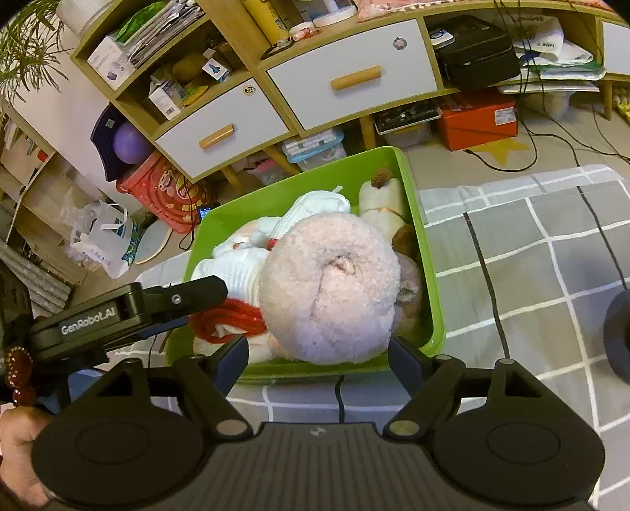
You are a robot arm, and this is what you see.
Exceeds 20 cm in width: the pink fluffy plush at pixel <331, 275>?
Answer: no
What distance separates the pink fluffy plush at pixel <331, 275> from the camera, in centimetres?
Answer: 14.9
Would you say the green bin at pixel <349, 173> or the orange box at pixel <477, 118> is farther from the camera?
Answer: orange box
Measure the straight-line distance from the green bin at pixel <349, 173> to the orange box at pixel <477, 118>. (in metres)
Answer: 0.595
